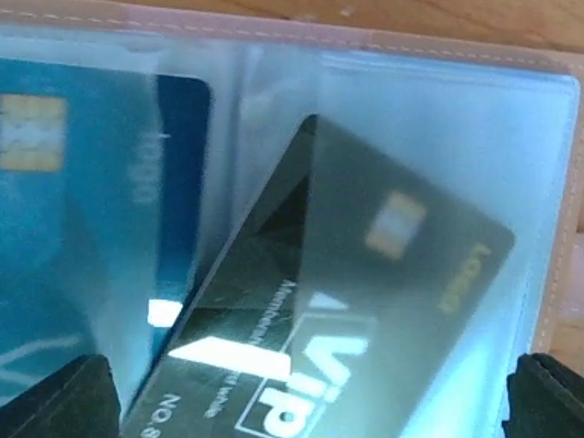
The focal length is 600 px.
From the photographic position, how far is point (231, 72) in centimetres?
9.3

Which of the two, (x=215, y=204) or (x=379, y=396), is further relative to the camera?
(x=379, y=396)

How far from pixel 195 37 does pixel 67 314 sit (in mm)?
48

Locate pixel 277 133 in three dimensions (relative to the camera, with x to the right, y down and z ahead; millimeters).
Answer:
(-2, -14, 98)

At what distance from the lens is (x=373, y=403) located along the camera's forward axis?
4.80 inches

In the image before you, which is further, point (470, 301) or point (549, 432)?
point (470, 301)

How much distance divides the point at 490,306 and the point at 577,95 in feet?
0.154

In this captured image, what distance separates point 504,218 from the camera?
0.118m

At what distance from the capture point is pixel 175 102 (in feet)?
0.300

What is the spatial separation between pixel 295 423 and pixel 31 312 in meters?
0.054

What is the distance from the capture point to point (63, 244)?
92 mm

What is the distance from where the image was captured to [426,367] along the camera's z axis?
124mm

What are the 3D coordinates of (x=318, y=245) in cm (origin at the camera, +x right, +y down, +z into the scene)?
(0.5, 0.5, 10.7)

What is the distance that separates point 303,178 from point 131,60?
3.4cm

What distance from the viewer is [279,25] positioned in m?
0.102

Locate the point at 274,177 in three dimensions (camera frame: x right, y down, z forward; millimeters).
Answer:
(-3, -7, 100)

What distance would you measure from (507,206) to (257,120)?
0.054 metres

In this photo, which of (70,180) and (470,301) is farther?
(470,301)

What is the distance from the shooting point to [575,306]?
0.149 meters

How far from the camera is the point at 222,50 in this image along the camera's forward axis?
0.093m
